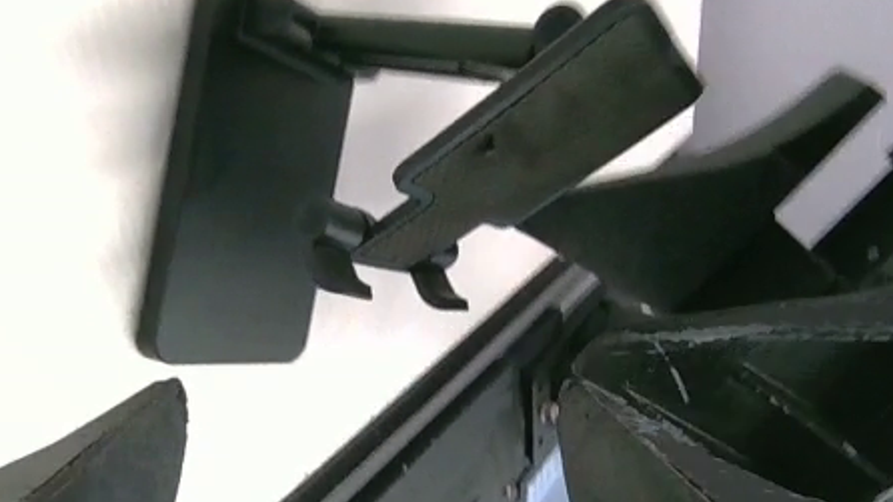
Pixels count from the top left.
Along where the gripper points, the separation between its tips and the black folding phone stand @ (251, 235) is 92 millimetres.
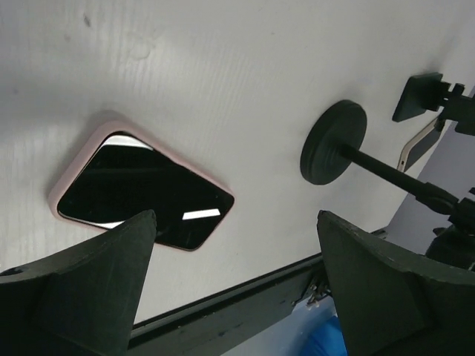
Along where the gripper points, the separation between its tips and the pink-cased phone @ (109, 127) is 57 millimetres.
